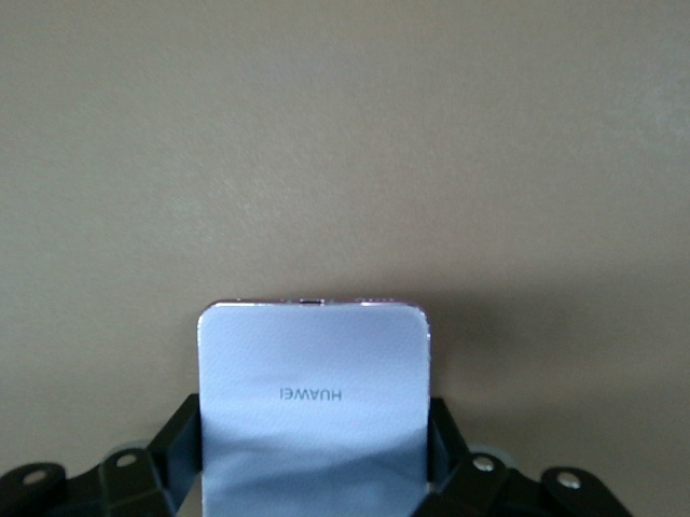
camera-to-lavender-white phone at (313, 409) distance:
13 cm.
the point at (134, 169) camera distance:
15 cm.
camera depth of the point at (98, 383):
15 cm.
the point at (97, 265) observed depth:
15 cm.
